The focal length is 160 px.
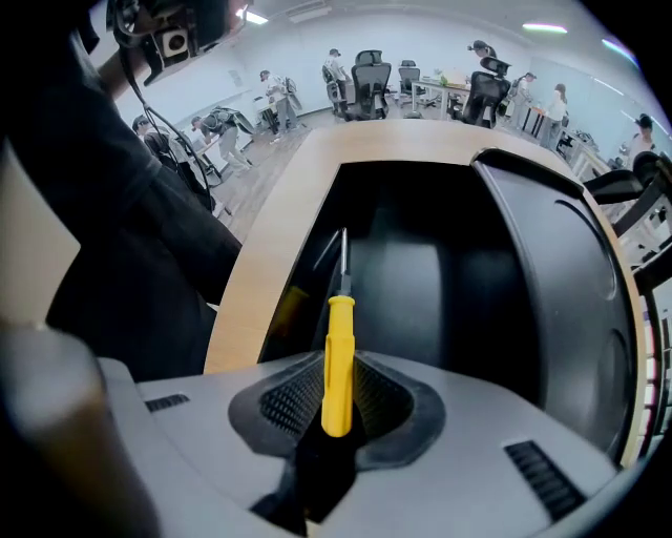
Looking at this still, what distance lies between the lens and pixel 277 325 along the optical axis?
89 mm

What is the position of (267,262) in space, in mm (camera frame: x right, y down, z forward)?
(-85, -13, 181)

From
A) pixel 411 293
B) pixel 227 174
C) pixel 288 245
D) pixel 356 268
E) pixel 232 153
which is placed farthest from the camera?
pixel 227 174

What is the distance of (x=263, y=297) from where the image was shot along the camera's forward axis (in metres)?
0.160

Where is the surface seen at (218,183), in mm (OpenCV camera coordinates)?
(-2072, -1559, 2158)

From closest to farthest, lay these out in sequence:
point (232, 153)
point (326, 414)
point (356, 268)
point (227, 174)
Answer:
point (326, 414) < point (356, 268) < point (232, 153) < point (227, 174)

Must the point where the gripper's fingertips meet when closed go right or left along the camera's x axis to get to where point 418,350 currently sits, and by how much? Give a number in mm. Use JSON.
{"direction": "right", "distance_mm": 71}

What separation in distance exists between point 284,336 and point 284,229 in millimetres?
148

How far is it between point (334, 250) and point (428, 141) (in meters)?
0.322

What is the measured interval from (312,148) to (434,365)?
0.433 meters

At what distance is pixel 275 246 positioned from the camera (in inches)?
7.45

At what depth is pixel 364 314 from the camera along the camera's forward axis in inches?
5.28

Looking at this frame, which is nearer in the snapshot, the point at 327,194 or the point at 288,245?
the point at 327,194

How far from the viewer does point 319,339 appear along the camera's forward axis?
0.434 ft

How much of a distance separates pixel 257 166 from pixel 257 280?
2.929 metres

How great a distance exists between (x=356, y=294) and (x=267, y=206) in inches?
8.09

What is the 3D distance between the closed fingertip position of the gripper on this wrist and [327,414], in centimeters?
5.0

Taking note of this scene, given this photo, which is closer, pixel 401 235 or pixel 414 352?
pixel 414 352

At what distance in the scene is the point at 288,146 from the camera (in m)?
2.394

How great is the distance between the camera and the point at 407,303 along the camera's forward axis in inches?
5.14

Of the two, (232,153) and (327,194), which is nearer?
(327,194)

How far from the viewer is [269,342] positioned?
82 millimetres

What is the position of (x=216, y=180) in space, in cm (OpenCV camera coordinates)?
(-207.1, -158.5, 208.9)

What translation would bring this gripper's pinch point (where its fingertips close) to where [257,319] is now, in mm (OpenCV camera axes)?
(-76, -5, 44)

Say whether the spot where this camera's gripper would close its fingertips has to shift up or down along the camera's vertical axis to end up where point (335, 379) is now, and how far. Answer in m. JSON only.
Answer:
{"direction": "down", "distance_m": 0.021}

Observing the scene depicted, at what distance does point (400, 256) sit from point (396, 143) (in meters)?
0.266

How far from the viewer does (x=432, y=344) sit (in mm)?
112
